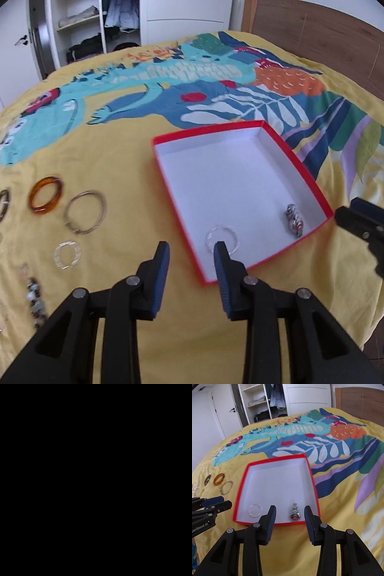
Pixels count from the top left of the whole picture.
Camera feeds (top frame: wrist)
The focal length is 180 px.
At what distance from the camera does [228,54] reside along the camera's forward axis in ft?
2.01

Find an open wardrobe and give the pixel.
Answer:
(96, 26)

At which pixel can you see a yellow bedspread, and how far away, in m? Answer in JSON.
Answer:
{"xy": [124, 153], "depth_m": 0.281}

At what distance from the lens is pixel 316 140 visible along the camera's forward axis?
12.49 inches

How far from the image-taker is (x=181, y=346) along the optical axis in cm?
13.7

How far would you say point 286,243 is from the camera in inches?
8.35

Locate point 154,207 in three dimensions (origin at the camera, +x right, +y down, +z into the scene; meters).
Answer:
(-0.048, 0.021, 0.230)

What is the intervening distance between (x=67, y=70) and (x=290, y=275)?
1.17 m

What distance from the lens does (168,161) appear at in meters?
0.27

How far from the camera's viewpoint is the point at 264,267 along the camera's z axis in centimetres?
19.1

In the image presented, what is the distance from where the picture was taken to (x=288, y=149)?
0.857ft

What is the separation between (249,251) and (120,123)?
1.058 ft

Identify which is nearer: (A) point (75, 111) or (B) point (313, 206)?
(B) point (313, 206)

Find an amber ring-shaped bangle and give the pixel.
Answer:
(46, 198)

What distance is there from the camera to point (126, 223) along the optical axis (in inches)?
8.58

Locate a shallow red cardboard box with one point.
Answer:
[178, 203]

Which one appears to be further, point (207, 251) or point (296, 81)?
point (296, 81)

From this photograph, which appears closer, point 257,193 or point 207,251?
point 207,251

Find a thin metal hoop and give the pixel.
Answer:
(85, 212)

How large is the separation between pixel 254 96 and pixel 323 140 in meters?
0.21

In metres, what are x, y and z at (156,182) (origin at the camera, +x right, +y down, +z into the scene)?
(-0.049, -0.013, 0.252)

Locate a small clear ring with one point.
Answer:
[67,255]

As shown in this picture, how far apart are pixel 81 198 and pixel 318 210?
356mm
